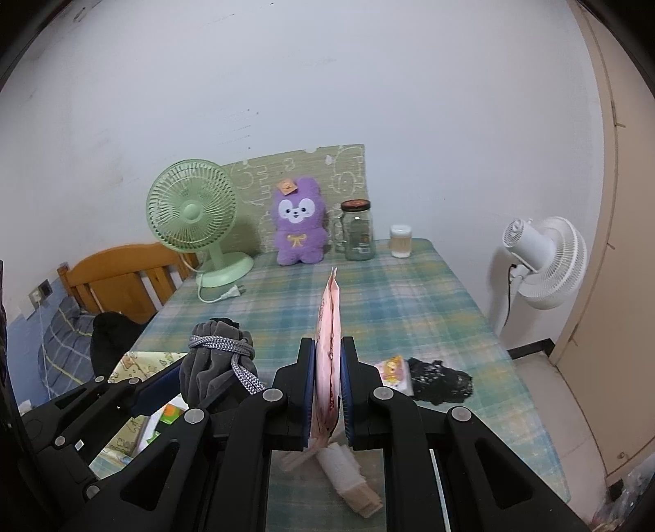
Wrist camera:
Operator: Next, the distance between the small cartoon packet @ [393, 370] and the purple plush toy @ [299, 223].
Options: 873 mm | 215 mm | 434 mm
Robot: 434 mm
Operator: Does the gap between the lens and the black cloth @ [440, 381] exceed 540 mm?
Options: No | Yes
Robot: No
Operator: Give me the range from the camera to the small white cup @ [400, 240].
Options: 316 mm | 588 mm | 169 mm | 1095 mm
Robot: 588 mm
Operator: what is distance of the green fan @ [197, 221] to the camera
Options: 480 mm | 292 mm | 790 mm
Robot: 480 mm
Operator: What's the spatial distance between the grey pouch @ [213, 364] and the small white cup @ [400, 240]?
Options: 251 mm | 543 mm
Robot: 543 mm
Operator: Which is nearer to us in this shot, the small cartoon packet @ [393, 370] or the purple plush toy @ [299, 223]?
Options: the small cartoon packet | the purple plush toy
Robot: the small cartoon packet
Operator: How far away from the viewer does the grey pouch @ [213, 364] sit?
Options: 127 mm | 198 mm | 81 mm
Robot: 127 mm
